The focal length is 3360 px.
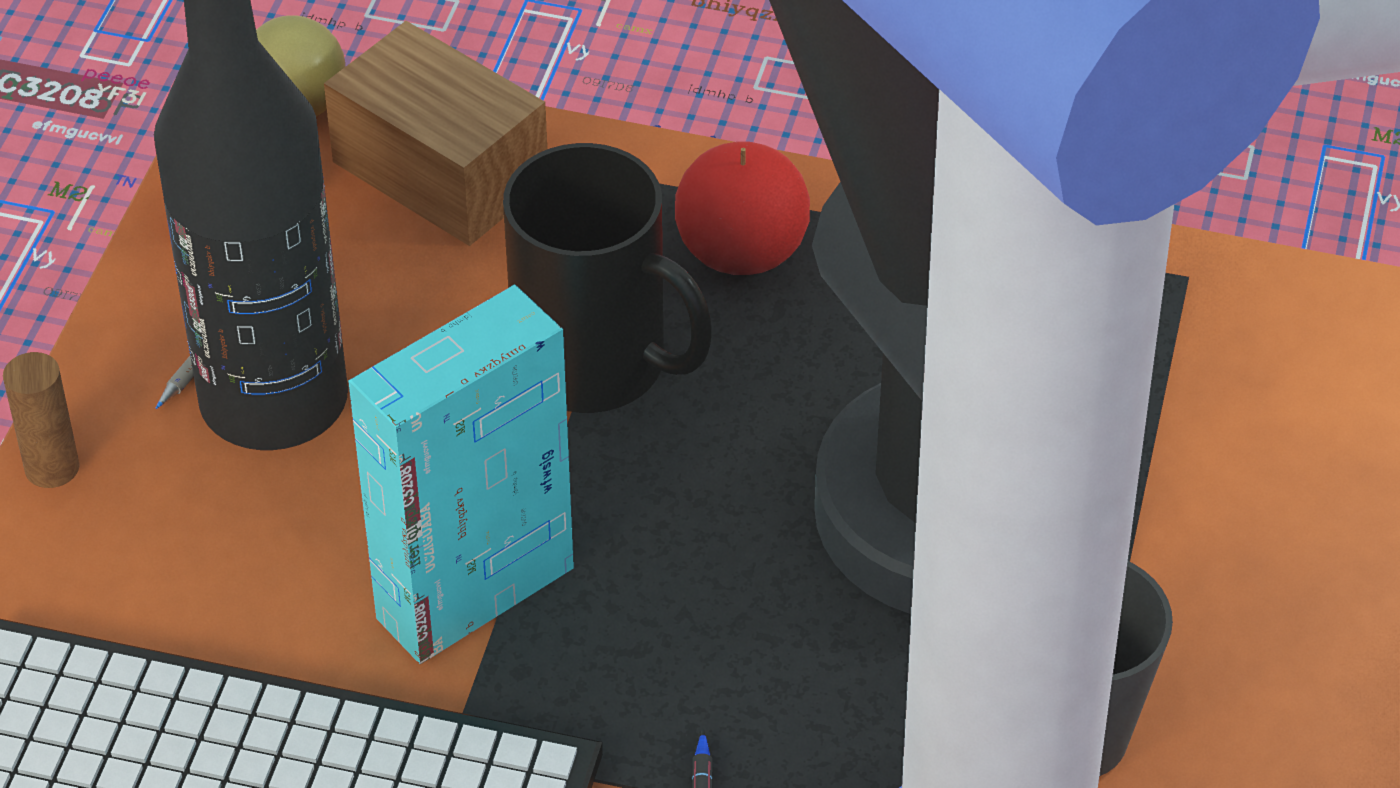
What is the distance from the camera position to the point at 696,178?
1.727m

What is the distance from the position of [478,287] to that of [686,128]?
3.711ft

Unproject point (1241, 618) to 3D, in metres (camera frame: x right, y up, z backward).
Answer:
(0.260, -0.108, -1.614)

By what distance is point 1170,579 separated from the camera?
163.0cm

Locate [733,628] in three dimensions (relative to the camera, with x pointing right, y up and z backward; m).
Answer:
(0.016, -0.112, -1.607)

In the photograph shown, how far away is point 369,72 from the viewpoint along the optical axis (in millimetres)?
1782

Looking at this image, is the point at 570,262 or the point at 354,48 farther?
the point at 354,48

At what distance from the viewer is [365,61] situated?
178.7cm

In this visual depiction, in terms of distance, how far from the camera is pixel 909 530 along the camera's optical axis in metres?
1.602

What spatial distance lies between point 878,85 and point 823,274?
0.225m

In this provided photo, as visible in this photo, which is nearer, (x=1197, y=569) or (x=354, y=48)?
(x=1197, y=569)

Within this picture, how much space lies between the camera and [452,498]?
1.525 m

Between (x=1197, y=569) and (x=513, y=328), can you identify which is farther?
(x=1197, y=569)

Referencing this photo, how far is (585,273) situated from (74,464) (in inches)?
10.86

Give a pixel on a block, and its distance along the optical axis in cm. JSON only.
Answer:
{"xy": [433, 129], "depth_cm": 175.3}

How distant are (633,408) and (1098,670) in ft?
1.741

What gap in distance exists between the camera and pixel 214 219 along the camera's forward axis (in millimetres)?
1562

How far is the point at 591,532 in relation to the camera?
1.646 m

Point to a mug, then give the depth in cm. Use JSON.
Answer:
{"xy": [602, 283], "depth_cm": 162.8}
